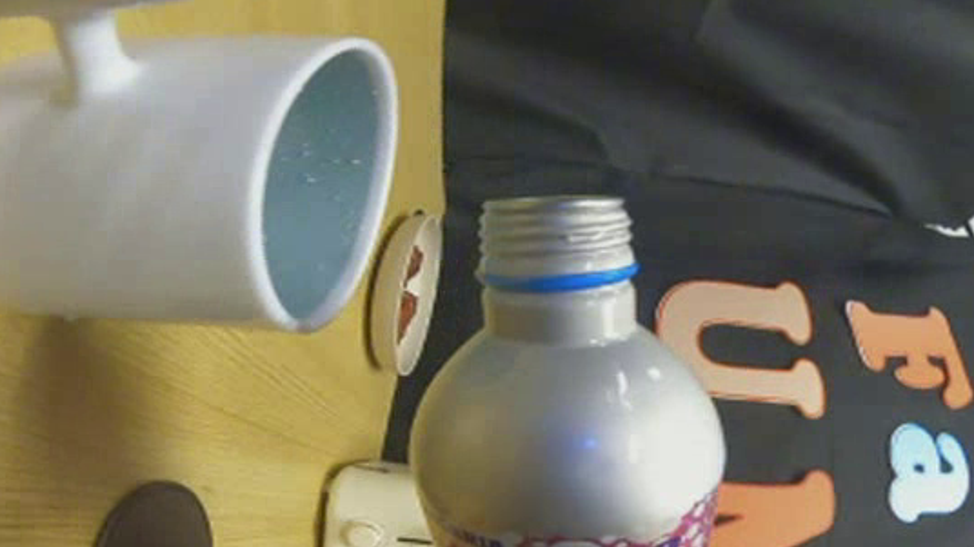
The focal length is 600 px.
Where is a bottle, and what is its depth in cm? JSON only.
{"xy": [564, 453], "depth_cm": 9.8}
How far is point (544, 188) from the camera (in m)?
0.953
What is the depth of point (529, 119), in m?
0.855
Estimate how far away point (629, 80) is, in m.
0.785
